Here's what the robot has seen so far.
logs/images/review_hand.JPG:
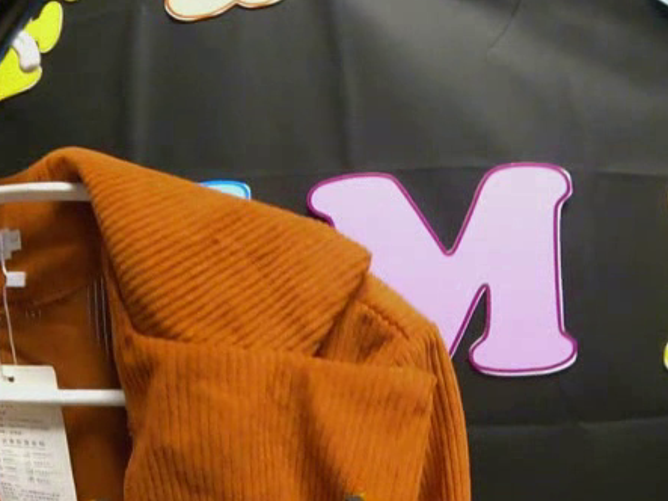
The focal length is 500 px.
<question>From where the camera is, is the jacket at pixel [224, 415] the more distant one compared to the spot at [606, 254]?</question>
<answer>no</answer>
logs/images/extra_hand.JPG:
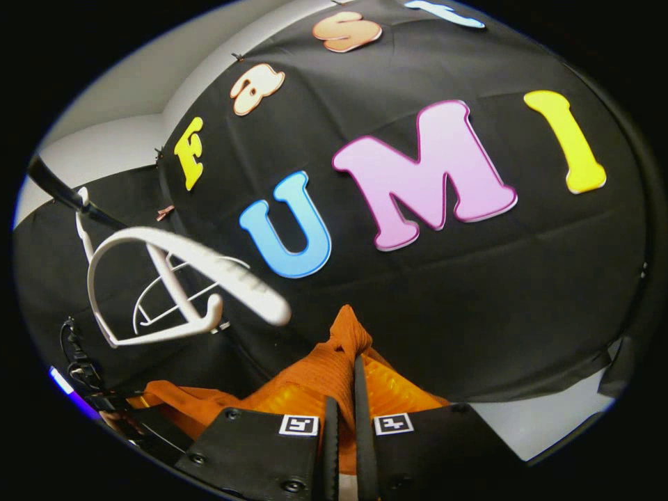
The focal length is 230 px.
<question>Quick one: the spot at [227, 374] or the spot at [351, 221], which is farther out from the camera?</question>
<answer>the spot at [227, 374]</answer>
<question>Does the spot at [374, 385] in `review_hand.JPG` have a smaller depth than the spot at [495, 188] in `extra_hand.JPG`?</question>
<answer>yes</answer>
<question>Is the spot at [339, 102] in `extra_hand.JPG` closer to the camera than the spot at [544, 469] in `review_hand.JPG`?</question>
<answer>yes</answer>
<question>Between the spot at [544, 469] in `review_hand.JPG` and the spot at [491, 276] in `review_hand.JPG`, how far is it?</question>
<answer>31.1 centimetres</answer>
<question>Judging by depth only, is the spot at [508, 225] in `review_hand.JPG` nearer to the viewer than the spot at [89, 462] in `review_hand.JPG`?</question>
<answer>no</answer>
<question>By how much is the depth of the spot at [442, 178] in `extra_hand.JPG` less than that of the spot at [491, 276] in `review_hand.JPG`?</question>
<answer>19.2 centimetres</answer>
